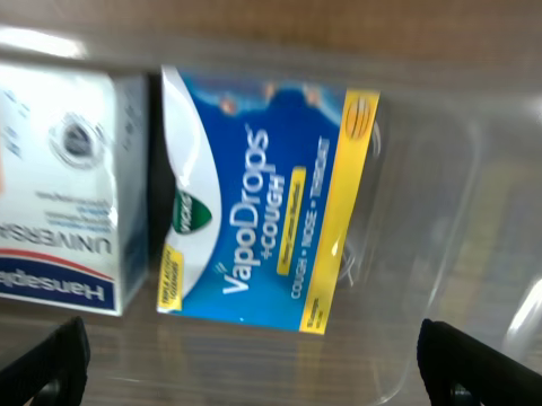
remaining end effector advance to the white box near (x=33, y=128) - 6.5cm
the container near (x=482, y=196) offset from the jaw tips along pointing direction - 9.2cm
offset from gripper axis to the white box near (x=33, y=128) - left: 8.7cm, up: 3.9cm
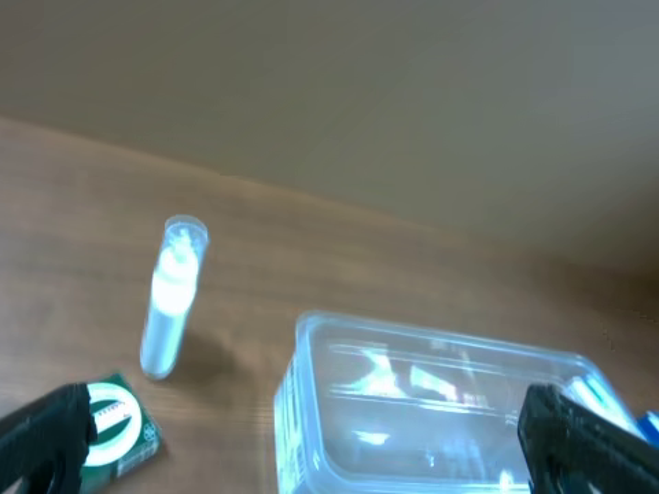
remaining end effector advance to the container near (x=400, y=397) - 26.1cm
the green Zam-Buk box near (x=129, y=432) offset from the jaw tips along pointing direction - 14.5cm
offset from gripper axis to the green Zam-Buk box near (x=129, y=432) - left: 12.3cm, down: 17.5cm
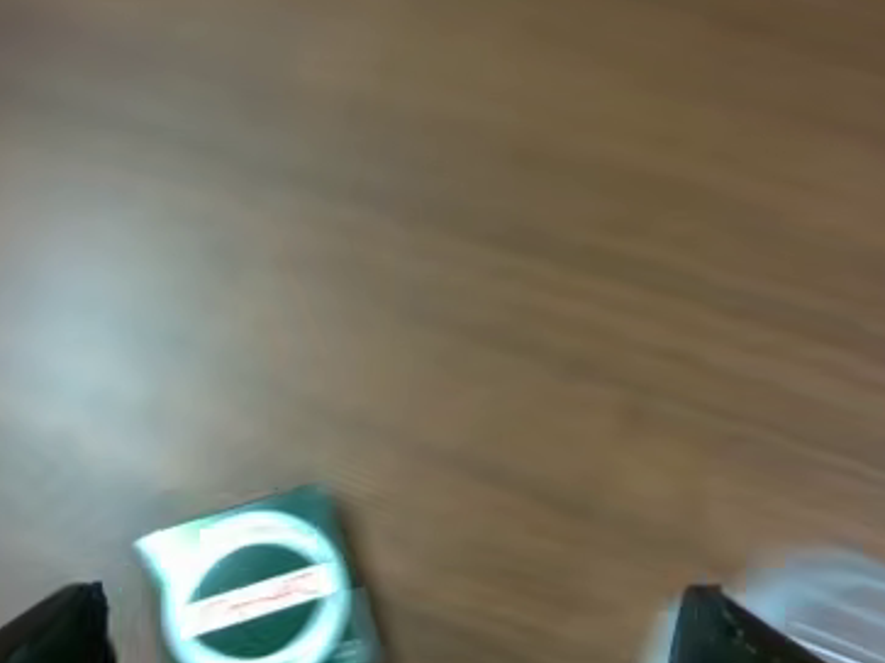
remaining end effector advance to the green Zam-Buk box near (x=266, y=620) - 12.0cm
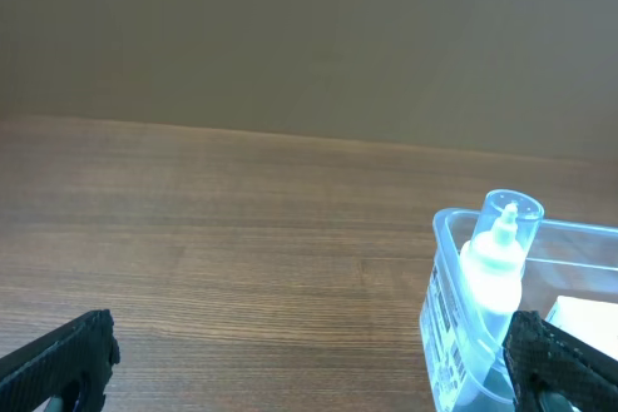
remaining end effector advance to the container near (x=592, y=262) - 17.7cm
